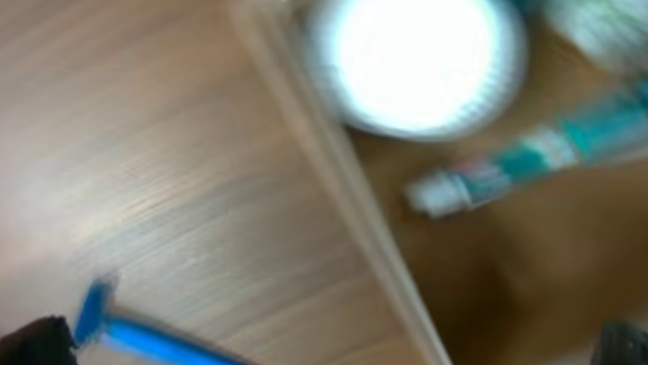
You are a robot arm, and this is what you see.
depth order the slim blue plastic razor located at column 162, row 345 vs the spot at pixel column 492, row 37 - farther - the slim blue plastic razor located at column 162, row 345
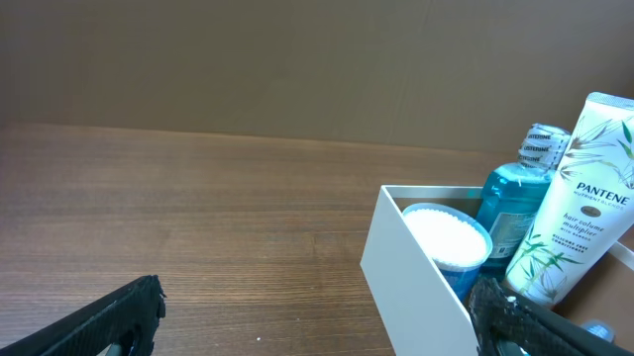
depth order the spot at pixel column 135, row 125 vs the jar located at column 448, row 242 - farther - the spot at pixel column 135, row 125
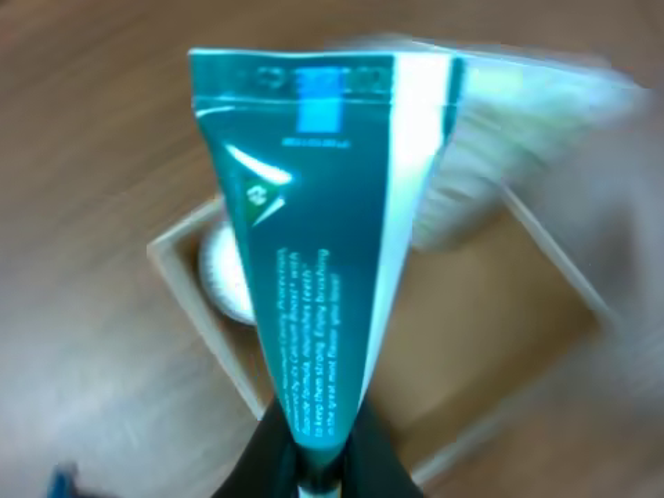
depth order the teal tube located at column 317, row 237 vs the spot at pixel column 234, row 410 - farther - the spot at pixel column 234, row 410
